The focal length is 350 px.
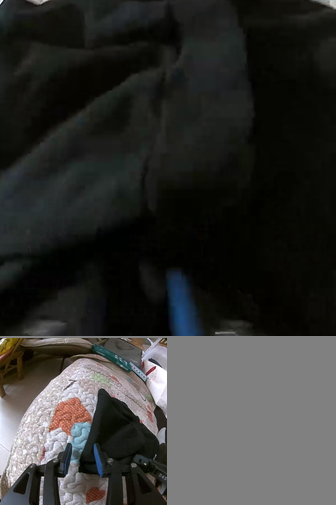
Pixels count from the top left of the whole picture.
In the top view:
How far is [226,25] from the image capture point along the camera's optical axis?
0.125m

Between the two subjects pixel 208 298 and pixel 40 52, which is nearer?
pixel 208 298

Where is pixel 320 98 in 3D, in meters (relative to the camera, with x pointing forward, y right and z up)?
(0.125, 0.060, 0.027)

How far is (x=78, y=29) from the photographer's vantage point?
0.536 feet

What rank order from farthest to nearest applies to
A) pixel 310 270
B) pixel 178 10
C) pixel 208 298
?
1. pixel 178 10
2. pixel 310 270
3. pixel 208 298

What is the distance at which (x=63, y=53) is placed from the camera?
155mm

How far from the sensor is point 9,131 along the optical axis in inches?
6.12

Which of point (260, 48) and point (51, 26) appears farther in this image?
point (51, 26)

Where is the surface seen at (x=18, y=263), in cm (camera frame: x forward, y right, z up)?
(12.5, -5.9, -3.8)

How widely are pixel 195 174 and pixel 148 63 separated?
6.5 centimetres

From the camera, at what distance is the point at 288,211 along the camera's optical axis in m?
0.120

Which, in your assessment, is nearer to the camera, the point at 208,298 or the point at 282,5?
the point at 208,298

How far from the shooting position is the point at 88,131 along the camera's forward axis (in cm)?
13.3

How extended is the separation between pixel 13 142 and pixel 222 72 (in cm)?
10.3

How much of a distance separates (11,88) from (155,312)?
0.123 m

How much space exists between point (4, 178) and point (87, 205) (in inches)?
2.23

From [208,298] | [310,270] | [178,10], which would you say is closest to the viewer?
[208,298]

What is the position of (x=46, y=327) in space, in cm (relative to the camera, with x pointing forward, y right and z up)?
(7.7, -3.0, -4.0)

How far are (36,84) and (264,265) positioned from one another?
4.98 inches

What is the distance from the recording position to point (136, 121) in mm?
130

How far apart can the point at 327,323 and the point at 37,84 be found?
16.1cm

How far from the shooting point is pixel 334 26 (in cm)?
12.9

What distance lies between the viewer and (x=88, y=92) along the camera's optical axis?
0.495 ft
